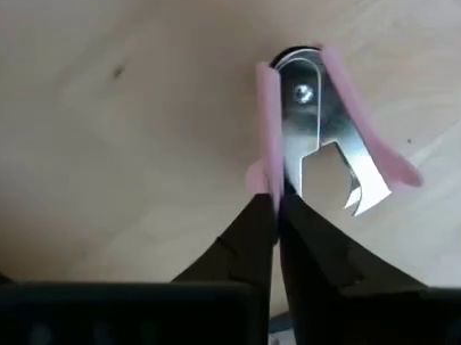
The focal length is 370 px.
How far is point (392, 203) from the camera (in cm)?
14.3
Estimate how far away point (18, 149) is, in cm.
10.5
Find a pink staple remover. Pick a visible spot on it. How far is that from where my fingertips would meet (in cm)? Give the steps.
Where the fingertips would meet: pixel (271, 210), depth ≈ 11.0 cm
Pink staple remover: pixel (311, 112), depth ≈ 11.7 cm
Ahead = object depth − fingertip depth = 11.7 − 11.0 = 0.7 cm
Right of the fingertips ≈ 1.3 cm
Down from the fingertips ≈ -3.0 cm
Straight-line distance = √(ahead² + right² + down²) = √(0.7² + 1.3² + (-3.0)²) = 3.3 cm
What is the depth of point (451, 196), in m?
0.147
